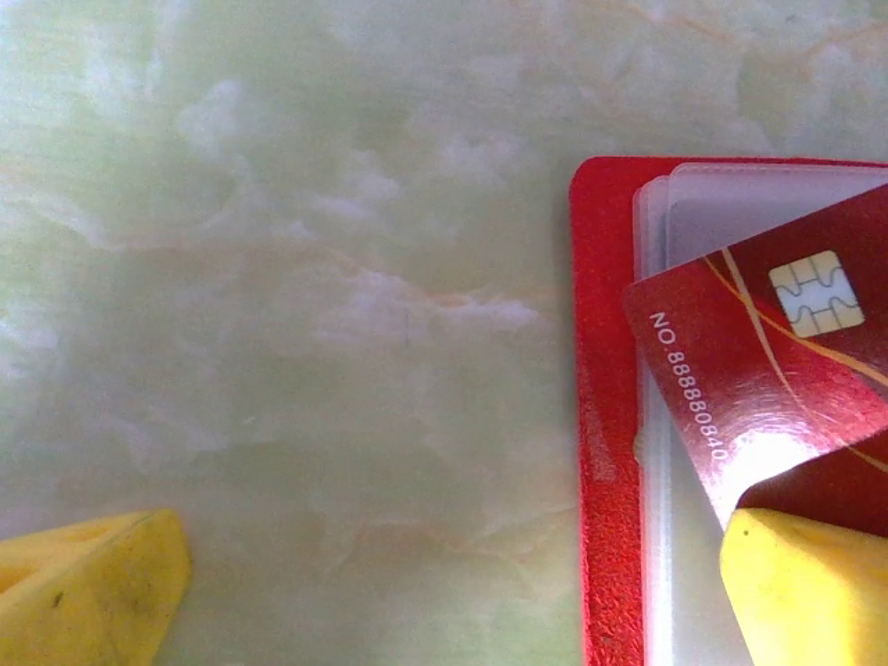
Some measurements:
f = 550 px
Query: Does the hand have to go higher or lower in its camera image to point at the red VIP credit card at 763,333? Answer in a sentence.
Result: In the wrist camera frame, the gripper points at the red VIP credit card at 763,333 by going up.
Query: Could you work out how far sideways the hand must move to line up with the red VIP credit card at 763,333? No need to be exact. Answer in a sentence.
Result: I need to move sideways to line up with the red VIP credit card at 763,333, and the move is 5 centimetres right.
